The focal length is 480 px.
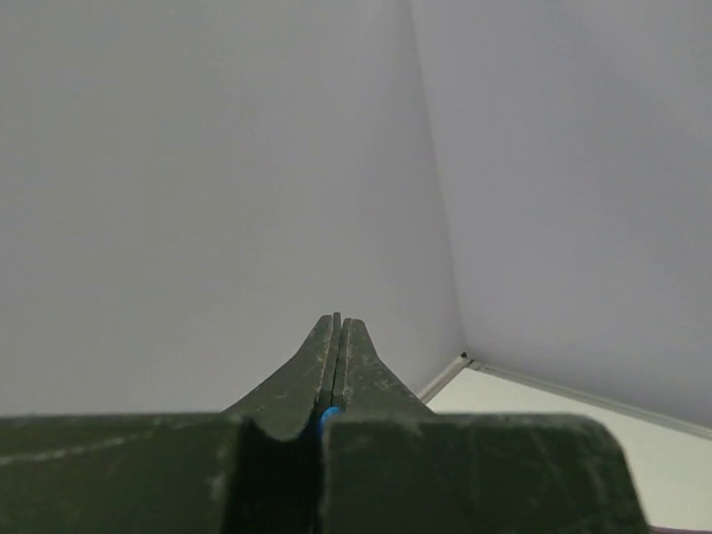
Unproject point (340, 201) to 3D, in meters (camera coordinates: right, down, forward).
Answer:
(-0.028, -0.116, 0.856)

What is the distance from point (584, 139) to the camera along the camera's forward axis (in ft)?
2.654

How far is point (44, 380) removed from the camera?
1.851 ft

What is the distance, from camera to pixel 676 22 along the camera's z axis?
66.1 centimetres

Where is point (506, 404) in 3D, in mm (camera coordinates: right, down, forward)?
(311, 285, 990)

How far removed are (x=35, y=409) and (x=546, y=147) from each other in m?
0.869

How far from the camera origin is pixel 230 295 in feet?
2.378

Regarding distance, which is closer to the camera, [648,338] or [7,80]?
[7,80]

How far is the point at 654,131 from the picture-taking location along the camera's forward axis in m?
0.731

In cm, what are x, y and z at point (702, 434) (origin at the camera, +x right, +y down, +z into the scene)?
(60.7, 29.4, 82.4)

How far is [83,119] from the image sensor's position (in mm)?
556

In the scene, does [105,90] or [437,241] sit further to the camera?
[437,241]

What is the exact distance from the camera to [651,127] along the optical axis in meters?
0.732

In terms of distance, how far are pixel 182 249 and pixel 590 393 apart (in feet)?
2.794

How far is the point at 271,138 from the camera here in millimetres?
738

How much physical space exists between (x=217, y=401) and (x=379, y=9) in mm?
724

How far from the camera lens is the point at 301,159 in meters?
0.784

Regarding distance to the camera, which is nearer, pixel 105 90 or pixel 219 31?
pixel 105 90

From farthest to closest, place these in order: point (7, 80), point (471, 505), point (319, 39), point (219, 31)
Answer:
point (319, 39) → point (219, 31) → point (7, 80) → point (471, 505)

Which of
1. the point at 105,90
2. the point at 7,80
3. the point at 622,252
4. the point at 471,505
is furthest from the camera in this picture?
the point at 622,252

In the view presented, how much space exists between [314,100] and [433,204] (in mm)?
379

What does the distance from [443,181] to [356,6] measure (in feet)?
1.299

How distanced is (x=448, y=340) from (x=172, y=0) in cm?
87.9
